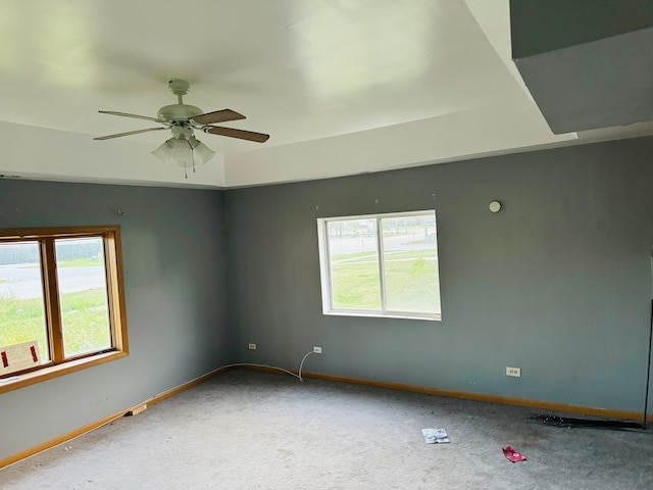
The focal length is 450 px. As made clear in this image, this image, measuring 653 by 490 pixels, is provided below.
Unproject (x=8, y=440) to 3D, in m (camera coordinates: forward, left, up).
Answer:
(3.65, 2.57, -1.58)

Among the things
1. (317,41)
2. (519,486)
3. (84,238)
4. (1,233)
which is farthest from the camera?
(84,238)

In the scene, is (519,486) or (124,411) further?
(124,411)

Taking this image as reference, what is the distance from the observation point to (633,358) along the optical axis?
12.5ft

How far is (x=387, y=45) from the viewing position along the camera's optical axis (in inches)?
90.7

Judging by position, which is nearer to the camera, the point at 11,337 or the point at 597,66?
the point at 597,66

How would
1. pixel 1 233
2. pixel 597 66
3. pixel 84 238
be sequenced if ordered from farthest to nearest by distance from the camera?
pixel 84 238 > pixel 1 233 > pixel 597 66

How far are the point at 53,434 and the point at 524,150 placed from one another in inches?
191

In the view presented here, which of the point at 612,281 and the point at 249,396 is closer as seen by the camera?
the point at 612,281

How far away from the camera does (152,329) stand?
4.91m

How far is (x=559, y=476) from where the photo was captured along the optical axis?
10.2ft

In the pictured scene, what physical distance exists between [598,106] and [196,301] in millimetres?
4708

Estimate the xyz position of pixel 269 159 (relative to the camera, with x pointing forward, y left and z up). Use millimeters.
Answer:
(5180, 649, 977)

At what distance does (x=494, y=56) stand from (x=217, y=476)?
3.36m

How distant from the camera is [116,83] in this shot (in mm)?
2648

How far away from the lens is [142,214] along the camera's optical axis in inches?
191

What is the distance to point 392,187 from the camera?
4777mm

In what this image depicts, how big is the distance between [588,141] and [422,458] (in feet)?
9.60

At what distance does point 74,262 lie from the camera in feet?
14.3

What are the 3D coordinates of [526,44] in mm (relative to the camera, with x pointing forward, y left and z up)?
(1153, -512, 512)

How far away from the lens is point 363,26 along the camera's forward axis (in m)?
2.07

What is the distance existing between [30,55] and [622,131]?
154 inches

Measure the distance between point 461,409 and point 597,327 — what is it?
4.60 feet
